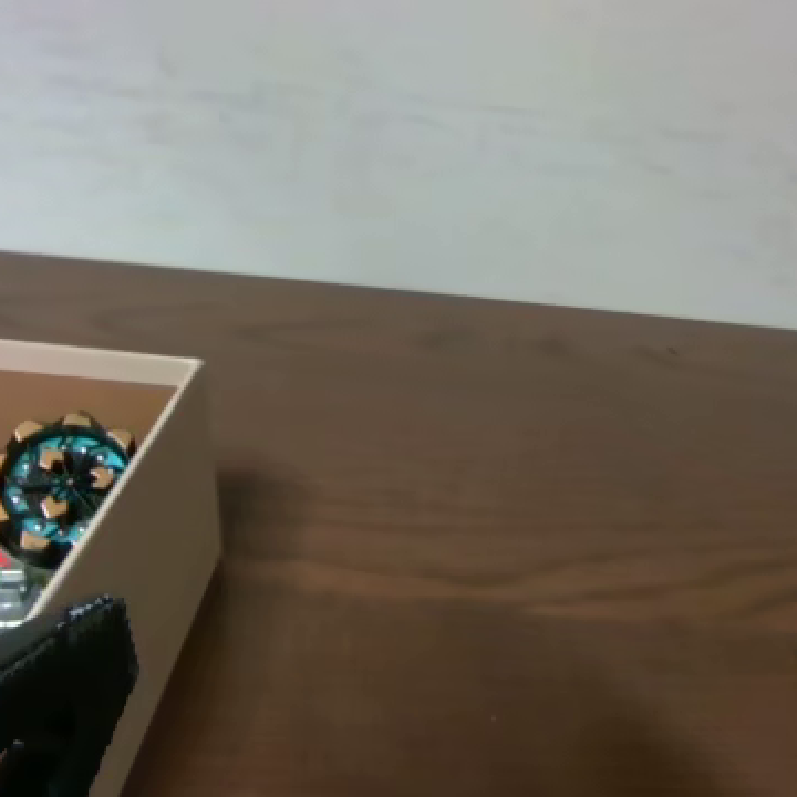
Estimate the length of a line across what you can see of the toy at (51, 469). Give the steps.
True size: about 4.8 cm
Edges: (2, 547), (87, 415)
Size in the image = sqrt((87 - 2)^2 + (547 - 415)^2) = 157 px
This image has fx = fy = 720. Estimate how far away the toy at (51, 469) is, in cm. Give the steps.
Distance = focal length * true size / size in the image = 720 * 4.8 / 157 = 22.0 cm
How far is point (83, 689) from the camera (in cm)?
8.5
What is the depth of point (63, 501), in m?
0.22
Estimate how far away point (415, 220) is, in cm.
58.1
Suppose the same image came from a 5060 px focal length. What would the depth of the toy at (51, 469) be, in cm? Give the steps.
Distance = focal length * true size / size in the image = 5060 * 4.8 / 157 = 154.7 cm
